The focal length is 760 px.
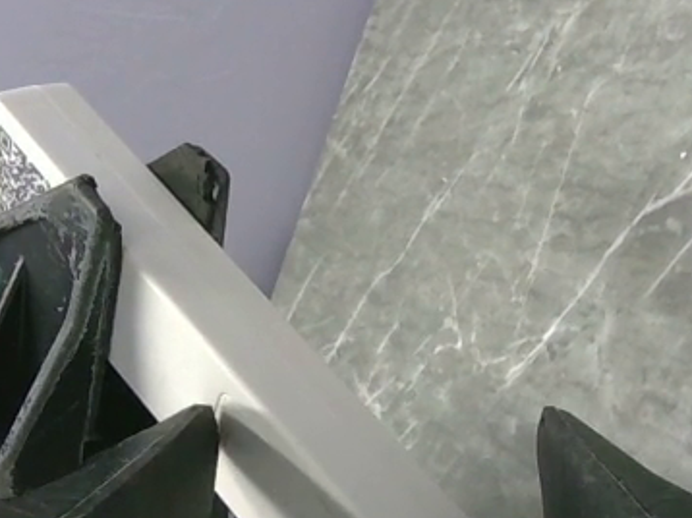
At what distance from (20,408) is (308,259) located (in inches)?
16.28

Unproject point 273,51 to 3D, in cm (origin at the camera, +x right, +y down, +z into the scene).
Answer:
(-5.5, -16.1, 61.7)

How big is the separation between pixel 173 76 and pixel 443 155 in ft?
0.806

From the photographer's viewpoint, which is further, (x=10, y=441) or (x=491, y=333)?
(x=491, y=333)

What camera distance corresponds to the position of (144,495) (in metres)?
0.107

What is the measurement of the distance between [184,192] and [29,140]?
0.111 ft

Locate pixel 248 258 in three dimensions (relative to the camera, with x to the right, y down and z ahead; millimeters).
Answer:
(-83, 0, 663)

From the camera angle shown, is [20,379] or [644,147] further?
[644,147]

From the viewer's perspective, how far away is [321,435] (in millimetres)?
137

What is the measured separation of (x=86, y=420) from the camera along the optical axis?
0.181 metres

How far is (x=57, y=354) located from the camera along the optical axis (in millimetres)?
162

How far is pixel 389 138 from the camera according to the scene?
1.713 feet

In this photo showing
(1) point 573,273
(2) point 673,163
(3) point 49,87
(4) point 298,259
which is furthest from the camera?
(4) point 298,259

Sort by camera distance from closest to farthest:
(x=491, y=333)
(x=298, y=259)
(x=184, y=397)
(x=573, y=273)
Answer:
1. (x=184, y=397)
2. (x=573, y=273)
3. (x=491, y=333)
4. (x=298, y=259)

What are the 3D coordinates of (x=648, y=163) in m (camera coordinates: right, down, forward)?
(0.128, -0.040, 0.316)

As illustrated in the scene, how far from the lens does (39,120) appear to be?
0.171 m

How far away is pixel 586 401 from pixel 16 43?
45.9 centimetres

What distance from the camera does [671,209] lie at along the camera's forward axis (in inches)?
11.79

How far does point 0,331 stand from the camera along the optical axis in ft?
0.586

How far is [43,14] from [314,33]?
7.70 inches

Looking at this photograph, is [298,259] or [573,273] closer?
[573,273]

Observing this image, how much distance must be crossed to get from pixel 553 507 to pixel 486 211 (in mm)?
292

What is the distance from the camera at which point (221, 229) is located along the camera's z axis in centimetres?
17.0
